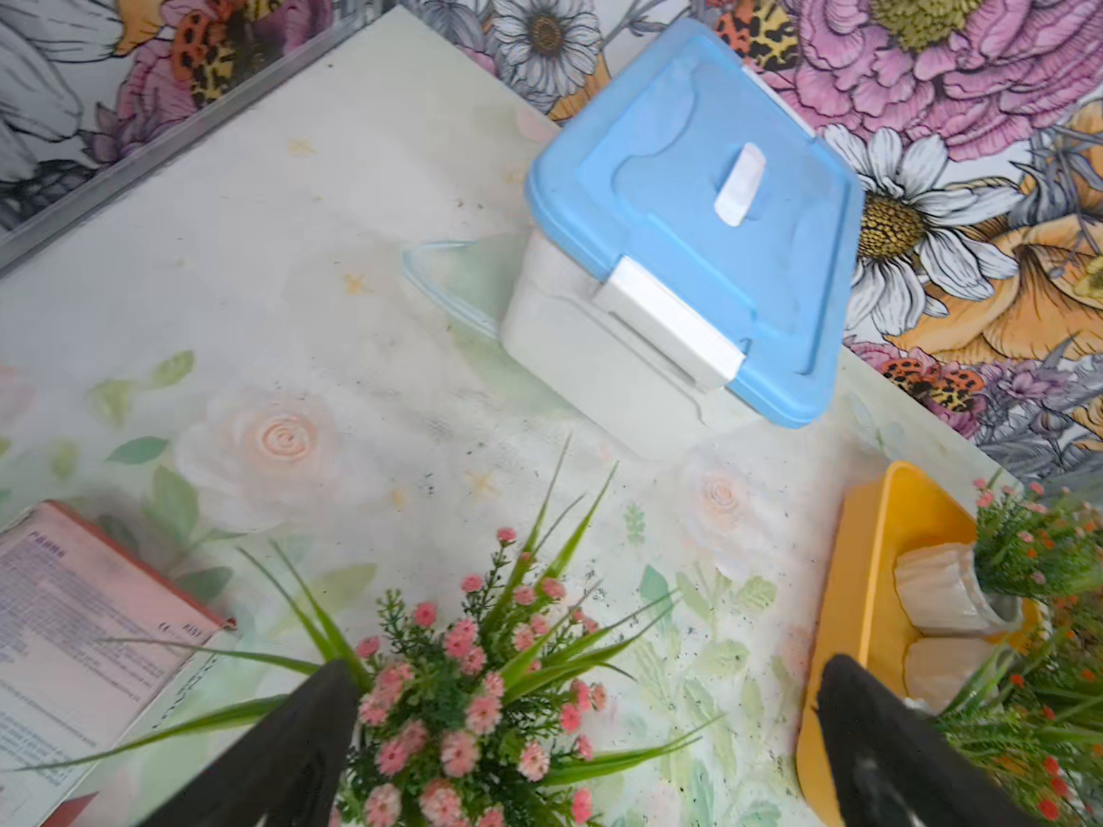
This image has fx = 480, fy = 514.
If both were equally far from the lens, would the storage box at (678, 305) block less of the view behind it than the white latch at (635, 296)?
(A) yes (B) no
(B) no
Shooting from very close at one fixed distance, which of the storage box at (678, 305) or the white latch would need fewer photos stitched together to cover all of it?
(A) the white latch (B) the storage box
(A) the white latch
